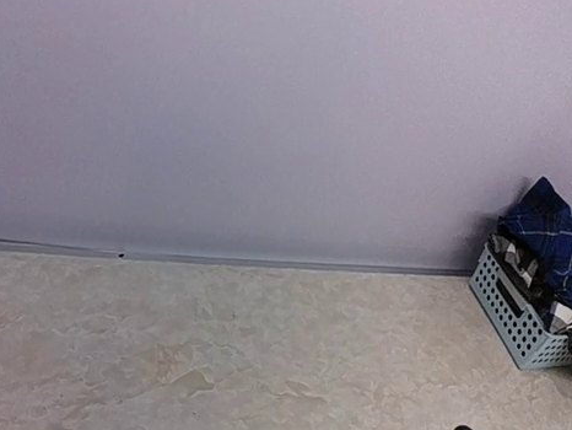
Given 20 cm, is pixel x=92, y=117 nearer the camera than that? nope
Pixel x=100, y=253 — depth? ~54.4 cm
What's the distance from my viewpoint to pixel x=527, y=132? ~61.4 cm
